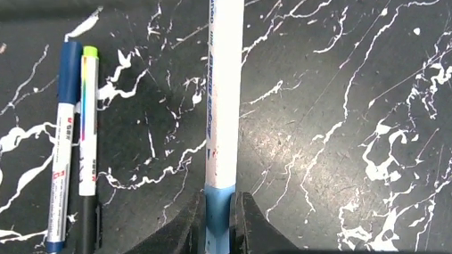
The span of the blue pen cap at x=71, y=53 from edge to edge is 0.5 in.
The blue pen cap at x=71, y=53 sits 9.2 in from the camera.
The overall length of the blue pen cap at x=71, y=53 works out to 1.6 in.
